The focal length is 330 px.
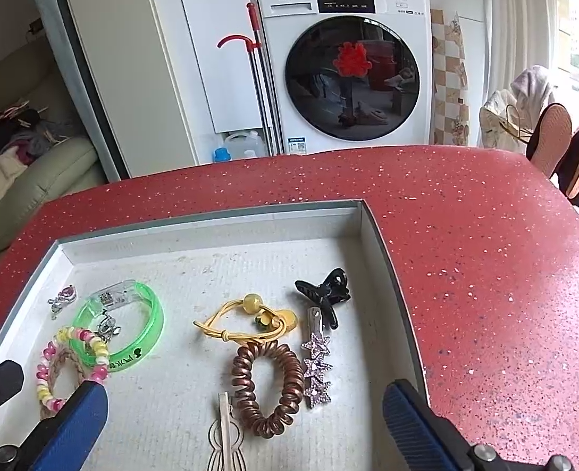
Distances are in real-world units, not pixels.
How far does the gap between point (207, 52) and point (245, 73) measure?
16.3cm

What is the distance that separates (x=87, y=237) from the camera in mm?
263

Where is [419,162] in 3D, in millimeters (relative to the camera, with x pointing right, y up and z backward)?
(160, 94, -377)

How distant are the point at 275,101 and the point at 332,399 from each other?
1.093 m

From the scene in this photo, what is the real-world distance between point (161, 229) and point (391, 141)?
45.37 inches

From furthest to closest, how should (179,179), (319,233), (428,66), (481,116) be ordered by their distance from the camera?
(428,66)
(481,116)
(179,179)
(319,233)

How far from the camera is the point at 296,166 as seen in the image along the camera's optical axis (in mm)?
389

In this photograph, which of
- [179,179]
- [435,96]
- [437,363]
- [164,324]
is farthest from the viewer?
[435,96]

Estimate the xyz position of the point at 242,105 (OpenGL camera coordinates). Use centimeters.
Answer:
(-16.6, 51.2, -120.4)

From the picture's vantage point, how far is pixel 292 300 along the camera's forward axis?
22.0 centimetres

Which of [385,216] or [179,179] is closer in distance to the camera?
[385,216]

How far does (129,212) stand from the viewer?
1.147 ft

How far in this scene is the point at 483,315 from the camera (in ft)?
0.655

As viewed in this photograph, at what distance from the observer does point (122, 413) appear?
0.514ft

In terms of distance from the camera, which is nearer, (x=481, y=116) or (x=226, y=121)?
(x=481, y=116)

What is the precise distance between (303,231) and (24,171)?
99.1 cm

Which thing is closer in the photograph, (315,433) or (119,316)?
(315,433)

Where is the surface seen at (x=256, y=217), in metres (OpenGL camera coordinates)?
(-0.026, 0.014, -0.260)

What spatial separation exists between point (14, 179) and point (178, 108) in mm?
574

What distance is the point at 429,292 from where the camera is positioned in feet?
0.723

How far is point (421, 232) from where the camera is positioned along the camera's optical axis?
0.274 m

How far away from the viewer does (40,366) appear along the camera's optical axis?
0.166 meters

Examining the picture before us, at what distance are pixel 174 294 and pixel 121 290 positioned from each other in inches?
1.65
